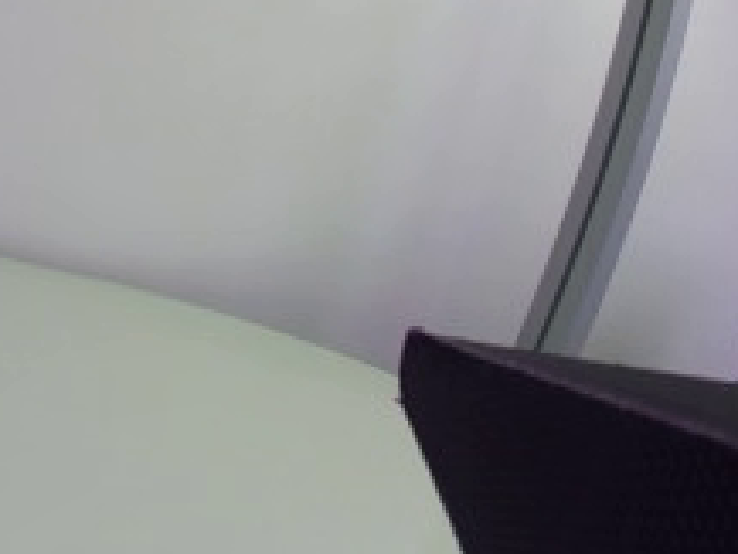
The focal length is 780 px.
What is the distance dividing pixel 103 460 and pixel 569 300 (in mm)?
482

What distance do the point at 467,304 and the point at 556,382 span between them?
95.0 centimetres

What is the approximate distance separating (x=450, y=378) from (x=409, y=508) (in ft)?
1.563

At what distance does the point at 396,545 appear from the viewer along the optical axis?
0.492 metres

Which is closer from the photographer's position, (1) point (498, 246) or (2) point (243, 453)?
(2) point (243, 453)

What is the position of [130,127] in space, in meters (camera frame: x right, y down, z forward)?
(-0.244, -0.153, 0.760)

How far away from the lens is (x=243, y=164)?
32.53 inches

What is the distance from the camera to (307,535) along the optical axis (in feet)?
1.535

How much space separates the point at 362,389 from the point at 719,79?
2.519 feet

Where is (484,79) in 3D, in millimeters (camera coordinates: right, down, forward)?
(146, -233, 919)

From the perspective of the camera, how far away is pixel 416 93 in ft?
2.906

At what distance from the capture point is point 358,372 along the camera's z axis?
2.580 feet

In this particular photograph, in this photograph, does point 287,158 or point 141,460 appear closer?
point 141,460

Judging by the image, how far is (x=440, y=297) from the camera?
99.7 cm

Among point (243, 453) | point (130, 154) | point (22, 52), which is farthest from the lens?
point (130, 154)

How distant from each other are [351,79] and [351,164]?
9.8 cm

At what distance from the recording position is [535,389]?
81mm

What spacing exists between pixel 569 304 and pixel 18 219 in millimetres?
570

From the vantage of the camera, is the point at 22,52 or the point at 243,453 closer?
the point at 243,453

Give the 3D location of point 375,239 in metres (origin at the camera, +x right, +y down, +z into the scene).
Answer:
(0.008, -0.044, 0.927)

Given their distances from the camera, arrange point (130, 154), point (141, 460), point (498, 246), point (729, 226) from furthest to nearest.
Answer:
point (729, 226)
point (498, 246)
point (130, 154)
point (141, 460)

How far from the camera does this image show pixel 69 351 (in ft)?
1.933

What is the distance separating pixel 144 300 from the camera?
0.771 metres
